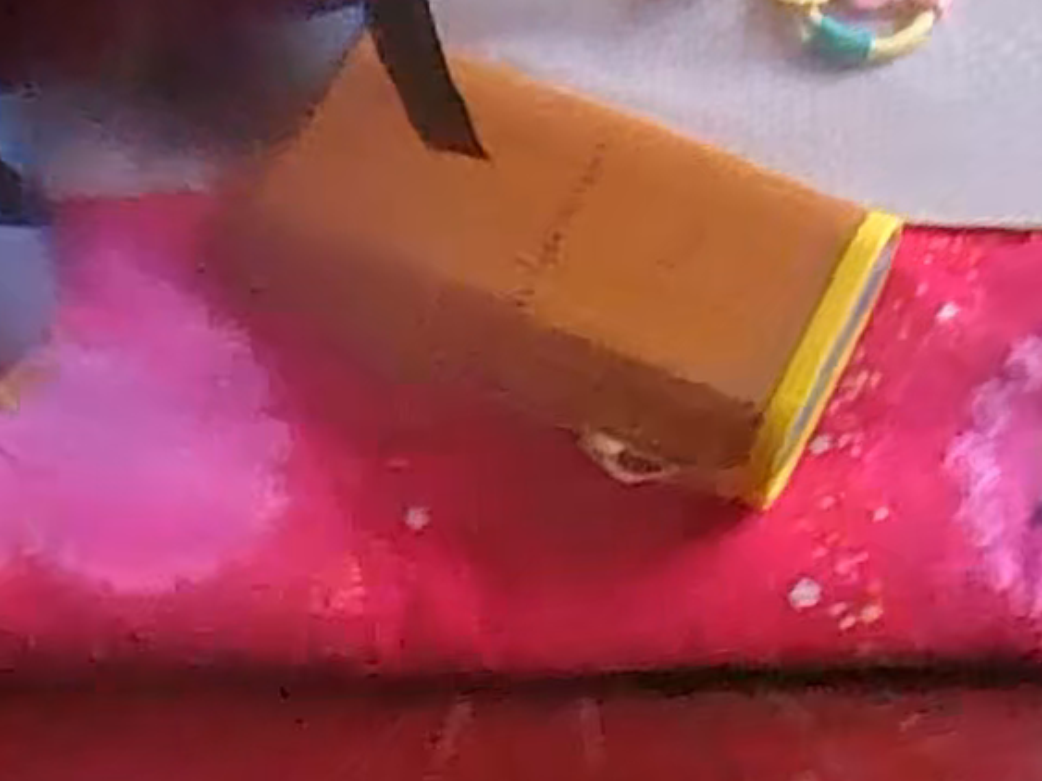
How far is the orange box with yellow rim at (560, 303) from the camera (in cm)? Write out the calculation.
Endpoints: (232, 180), (828, 405)
True size ≈ 34.5 cm
Size in the image = √((828 - 232)² + (405 - 180)²) = 637 px
Focal length ≈ 1380 px
Depth = focal length × true size / size in the image = 1380 × 34.5 / 637 = 74.7 cm
